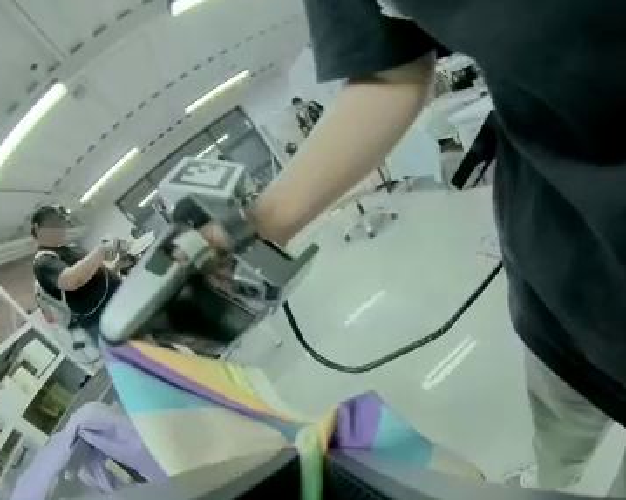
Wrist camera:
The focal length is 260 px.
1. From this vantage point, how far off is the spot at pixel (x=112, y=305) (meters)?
0.161 meters
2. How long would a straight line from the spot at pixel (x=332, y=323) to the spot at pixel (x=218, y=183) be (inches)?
58.4 inches
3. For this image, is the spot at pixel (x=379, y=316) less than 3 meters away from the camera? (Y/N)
Y
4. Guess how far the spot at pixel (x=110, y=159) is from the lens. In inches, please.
155.8 inches
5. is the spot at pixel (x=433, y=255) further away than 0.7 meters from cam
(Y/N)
Y
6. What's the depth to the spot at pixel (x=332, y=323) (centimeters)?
161.6 centimeters
